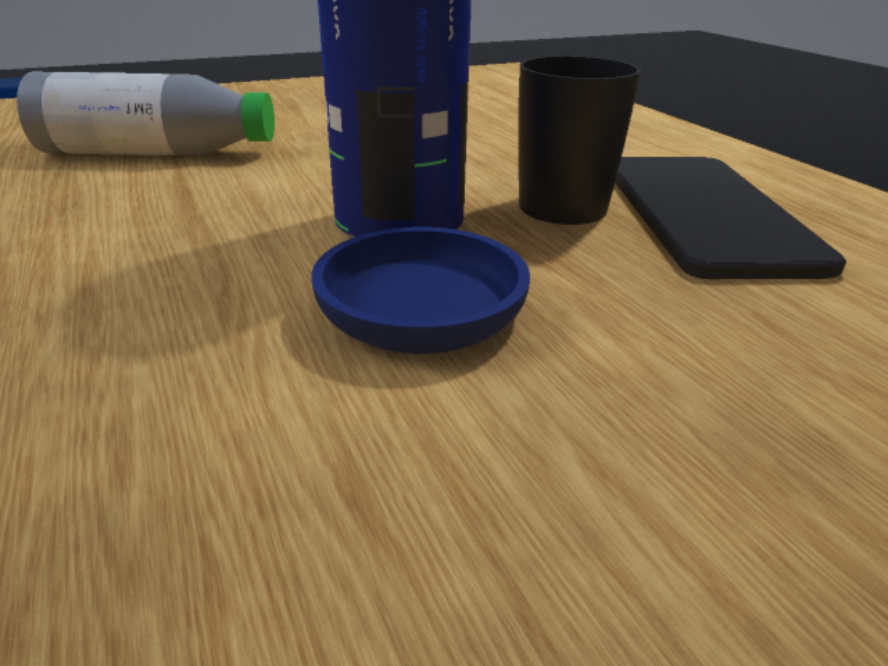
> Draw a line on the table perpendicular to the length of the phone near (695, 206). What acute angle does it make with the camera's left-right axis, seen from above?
3°
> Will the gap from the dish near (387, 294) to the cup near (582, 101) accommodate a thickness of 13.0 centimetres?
no
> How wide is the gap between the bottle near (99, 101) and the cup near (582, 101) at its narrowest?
16.5 centimetres
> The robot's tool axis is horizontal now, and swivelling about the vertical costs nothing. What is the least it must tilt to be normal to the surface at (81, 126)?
4°
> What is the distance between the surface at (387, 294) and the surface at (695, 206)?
18.3 centimetres
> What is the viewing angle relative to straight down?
58°
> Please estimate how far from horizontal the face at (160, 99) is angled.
53°
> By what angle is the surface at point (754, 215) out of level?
0°
